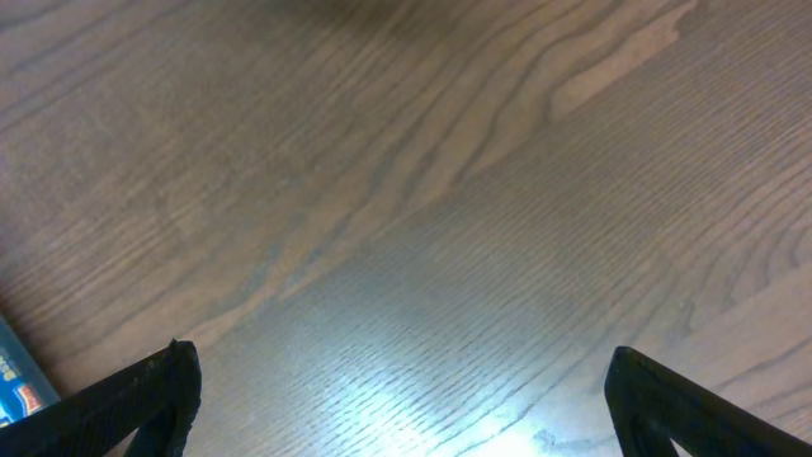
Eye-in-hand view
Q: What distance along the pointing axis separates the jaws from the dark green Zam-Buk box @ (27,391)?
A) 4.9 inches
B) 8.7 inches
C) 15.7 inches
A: A)
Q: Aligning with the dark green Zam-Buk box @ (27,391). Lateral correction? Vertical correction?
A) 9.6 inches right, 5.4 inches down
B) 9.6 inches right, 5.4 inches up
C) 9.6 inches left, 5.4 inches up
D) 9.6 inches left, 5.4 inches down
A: D)
